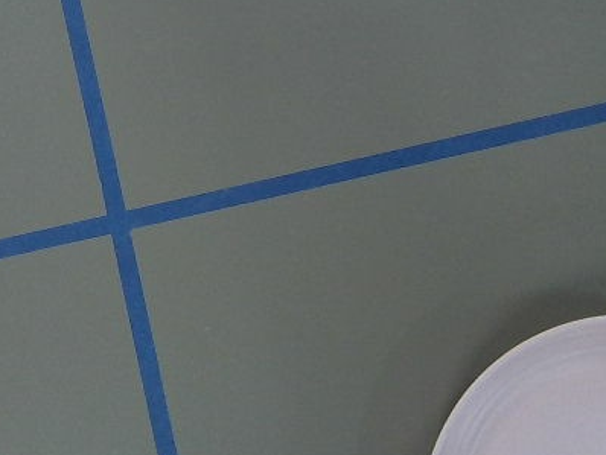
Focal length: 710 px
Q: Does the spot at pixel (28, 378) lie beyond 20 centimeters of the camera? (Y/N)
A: Y
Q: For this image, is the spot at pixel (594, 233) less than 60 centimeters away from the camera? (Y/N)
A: Y
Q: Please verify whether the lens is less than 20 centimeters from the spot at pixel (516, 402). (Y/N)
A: N
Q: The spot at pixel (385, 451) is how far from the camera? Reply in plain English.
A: Relative to the camera, the spot at pixel (385, 451) sits at a depth of 38 centimeters.
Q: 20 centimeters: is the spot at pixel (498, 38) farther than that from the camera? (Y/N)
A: Y
